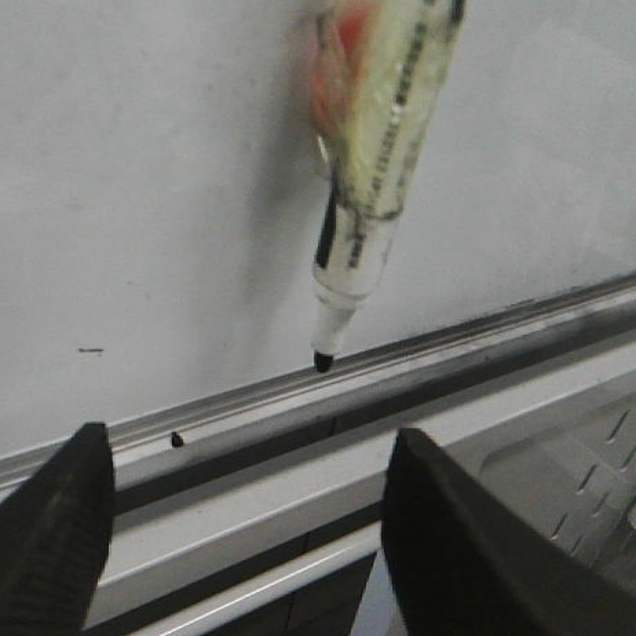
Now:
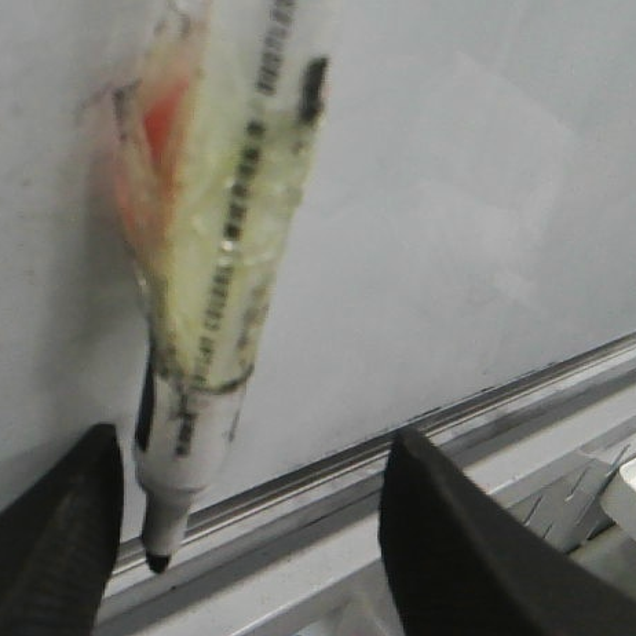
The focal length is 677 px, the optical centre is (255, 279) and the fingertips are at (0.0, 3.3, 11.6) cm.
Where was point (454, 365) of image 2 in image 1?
[548, 261]
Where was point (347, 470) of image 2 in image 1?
[453, 344]
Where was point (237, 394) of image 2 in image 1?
[393, 223]
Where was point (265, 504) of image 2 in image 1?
[387, 362]
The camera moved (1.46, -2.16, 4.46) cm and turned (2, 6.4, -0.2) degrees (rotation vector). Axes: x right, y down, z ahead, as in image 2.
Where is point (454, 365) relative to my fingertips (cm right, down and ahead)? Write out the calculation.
Match in image 1: (548, 261)
Lens distortion: small
Without the rotation = (548, 261) rotated by (-2, -6.4, 0.2) degrees = (462, 286)
Parallax in y = 286 - 365 = -79 px
Pixels from centre = 286 - 279 = 7 px
Depth = (focal length * move down - pixels from centre * move ahead) / parallax = (677 * (-2.16) - 7 * 4.46) / (-79) = (-1462.32 - 31.22) / (-79) = -1493.54 / (-79) = 18.9 cm
Right of the camera = (x - centre x) * depth / focal length = (454 - 255) * 18.9 / 677 = 5.6 cm
Down from the camera = (y - centre y) * depth / focal length = (365 - 279) * 18.9 / 677 = 2.4 cm
Offset = (right, down, depth) - fingertips = (5.6, 2.4, 18.9) - (0.0, 3.3, 11.6) = (5.6, -0.9, 7.3) cm
Between the fingers? no
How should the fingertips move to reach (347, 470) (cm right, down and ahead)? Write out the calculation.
Match in image 1: (453, 344)
Lens distortion: small
Without the rotation = (453, 344) rotated by (-2, -6.4, 0.2) degrees = (374, 367)
Parallax in y = 367 - 470 = -103 px
Pixels from centre = 367 - 279 = 88 px
Depth = (focal length * move down - pixels from centre * move ahead) / parallax = (677 * (-2.16) - 88 * 4.46) / (-103) = (-1462.32 - 392.48) / (-103) = -1854.8 / (-103) = 18.0 cm
Right of the camera = (x - centre x) * depth / focal length = (347 - 255) * 18.0 / 677 = 2.4 cm
Down from the camera = (y - centre y) * depth / focal length = (470 - 279) * 18.0 / 677 = 5.1 cm
Offset = (right, down, depth) - fingertips = (2.4, 5.1, 18.0) - (0.0, 3.3, 11.6) = (2.4, 1.8, 6.4) cm
Between the fingers? no
